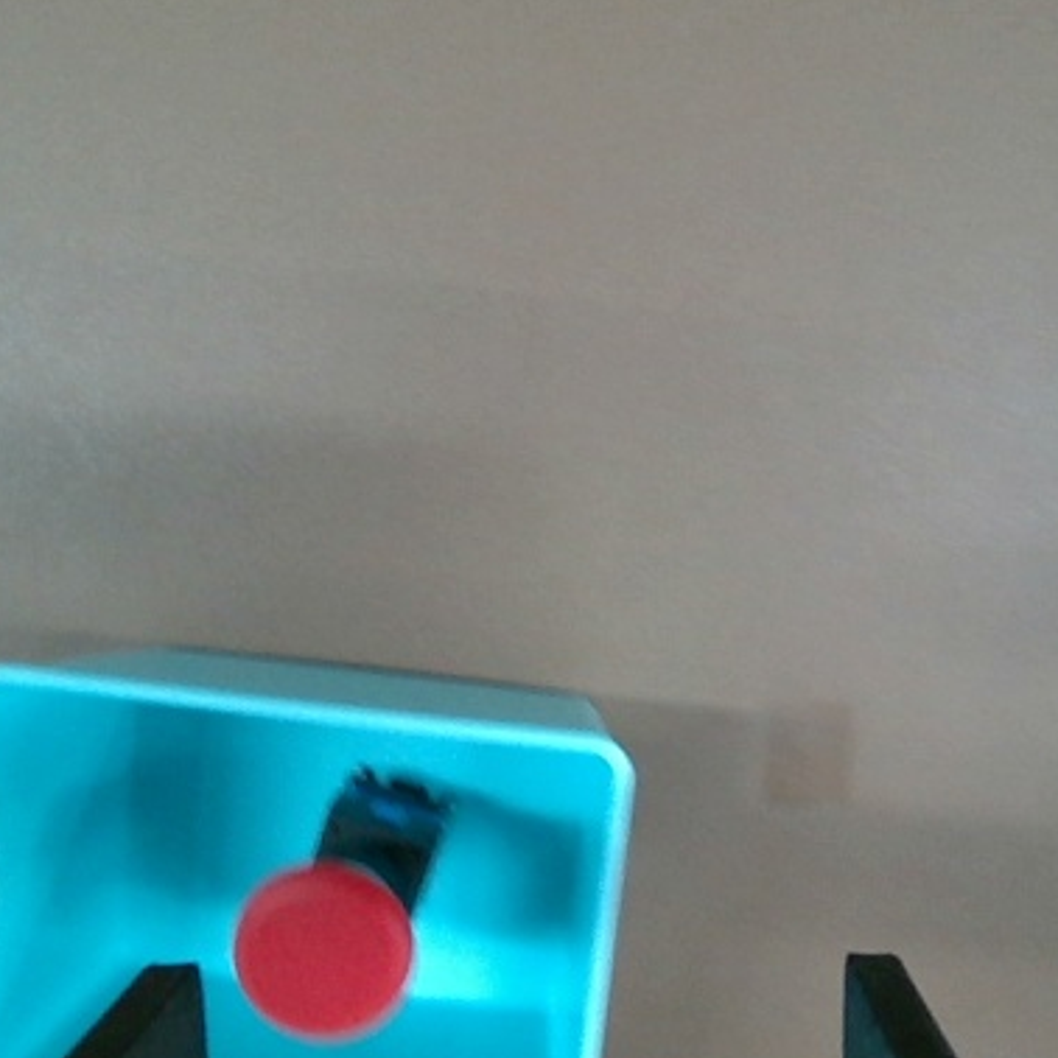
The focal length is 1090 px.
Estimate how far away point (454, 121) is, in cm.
28.2
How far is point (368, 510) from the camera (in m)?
0.293
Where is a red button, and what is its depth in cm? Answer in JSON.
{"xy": [326, 953], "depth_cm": 22.3}
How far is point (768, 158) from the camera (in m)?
0.282
